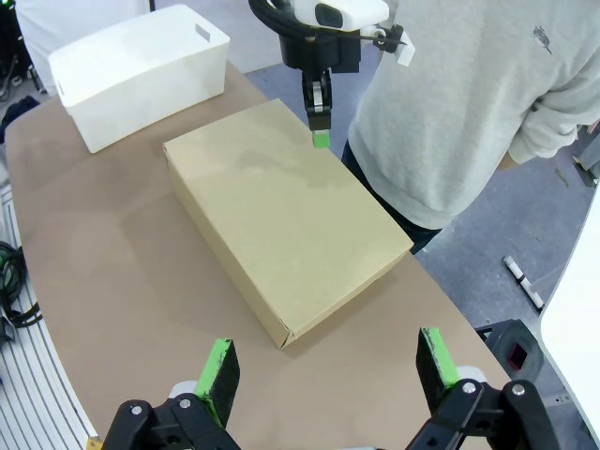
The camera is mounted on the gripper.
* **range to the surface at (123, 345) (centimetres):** 44
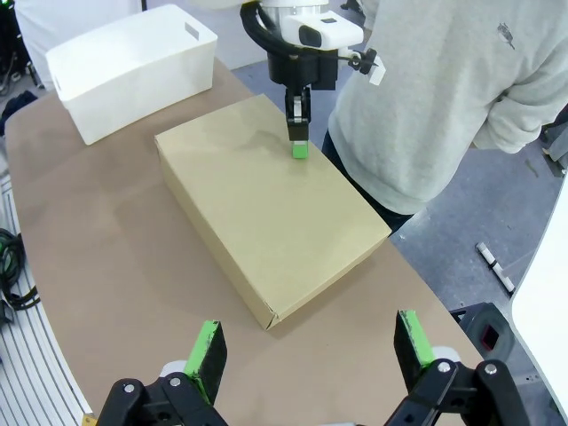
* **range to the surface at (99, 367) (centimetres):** 41
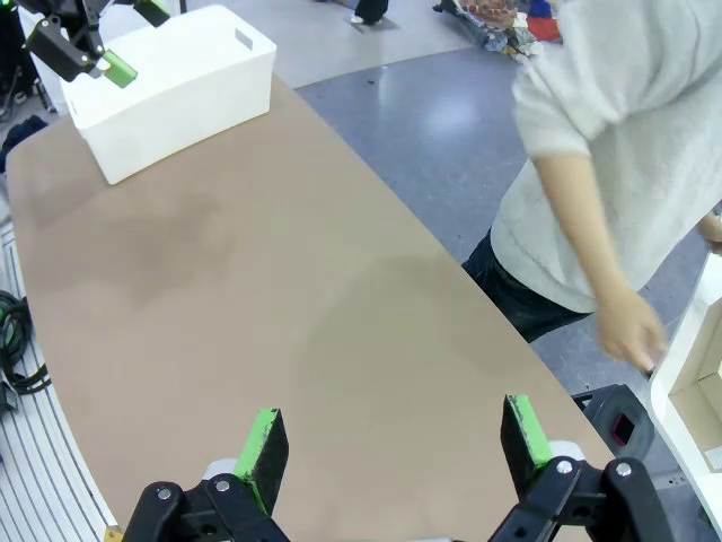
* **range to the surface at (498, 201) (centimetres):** 175
